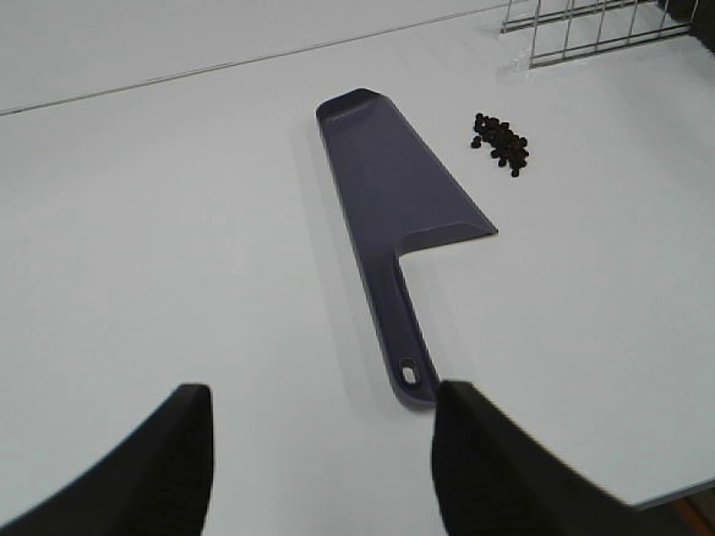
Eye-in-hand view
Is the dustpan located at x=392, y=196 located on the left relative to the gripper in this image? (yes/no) no
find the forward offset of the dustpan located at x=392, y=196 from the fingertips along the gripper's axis around 416 mm
